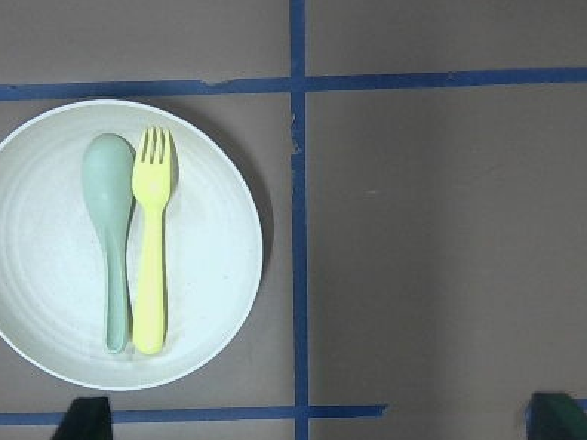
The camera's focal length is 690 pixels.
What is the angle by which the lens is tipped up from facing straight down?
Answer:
11°.
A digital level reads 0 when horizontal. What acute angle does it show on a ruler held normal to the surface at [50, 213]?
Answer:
84°.
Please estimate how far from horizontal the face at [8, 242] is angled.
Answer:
32°.
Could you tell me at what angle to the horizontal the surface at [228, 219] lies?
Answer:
19°.
